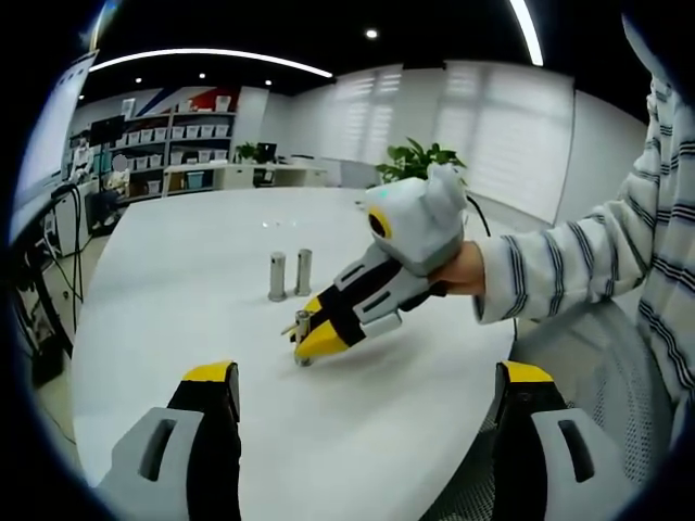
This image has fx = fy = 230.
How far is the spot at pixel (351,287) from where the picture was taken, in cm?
21.5 centimeters

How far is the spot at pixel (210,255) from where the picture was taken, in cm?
36.1 centimeters

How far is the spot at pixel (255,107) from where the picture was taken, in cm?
408.3 centimeters

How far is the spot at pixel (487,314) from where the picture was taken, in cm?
19.7 centimeters

